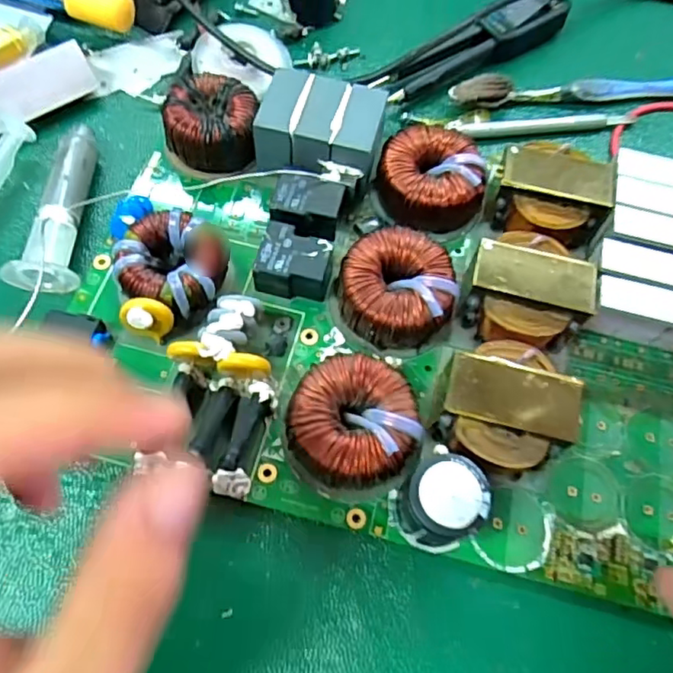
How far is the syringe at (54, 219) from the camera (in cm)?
28.6
